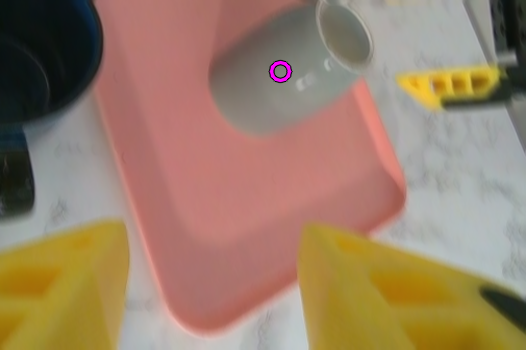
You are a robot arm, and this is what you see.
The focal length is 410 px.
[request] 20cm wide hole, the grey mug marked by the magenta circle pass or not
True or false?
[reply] true
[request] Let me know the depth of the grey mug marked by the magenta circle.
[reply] about 26.2cm
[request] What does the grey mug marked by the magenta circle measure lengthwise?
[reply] about 12.0cm
